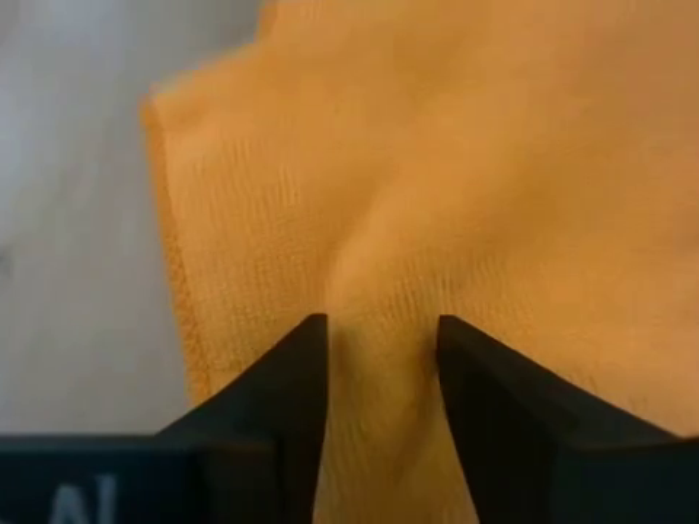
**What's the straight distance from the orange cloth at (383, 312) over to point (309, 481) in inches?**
1.6 inches

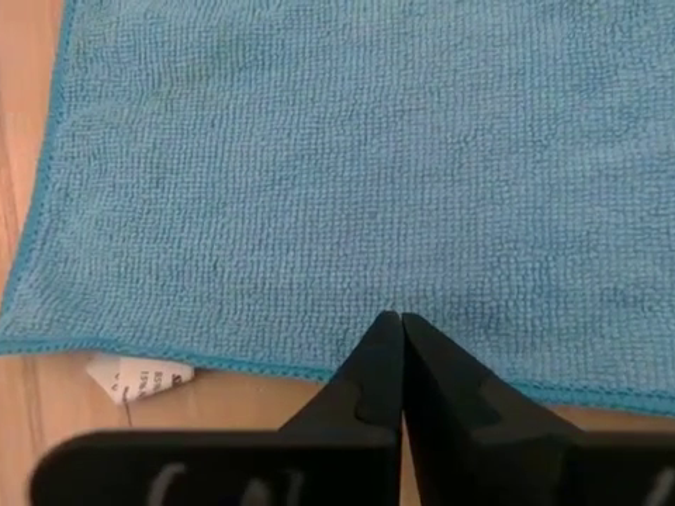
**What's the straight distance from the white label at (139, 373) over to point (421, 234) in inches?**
3.4 inches

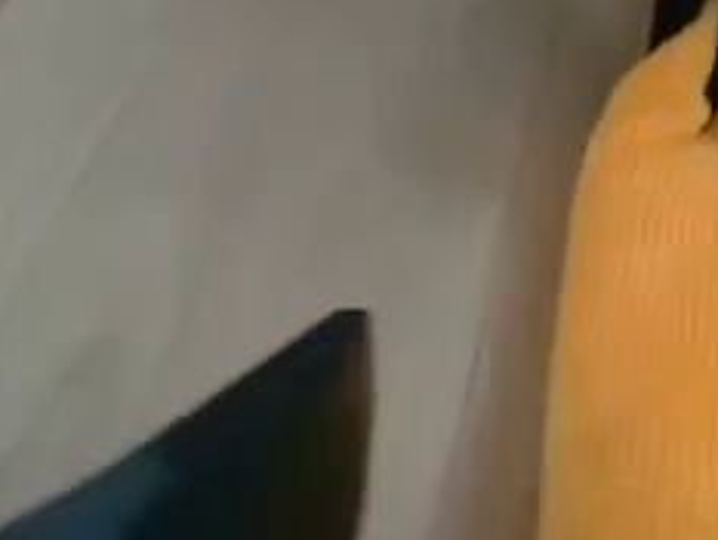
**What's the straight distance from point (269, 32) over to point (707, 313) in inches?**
3.7 inches

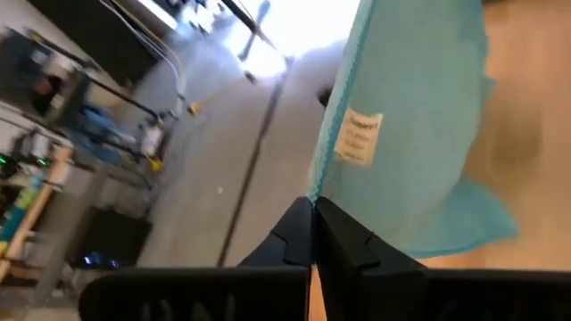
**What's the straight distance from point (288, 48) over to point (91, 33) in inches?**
127.7 inches

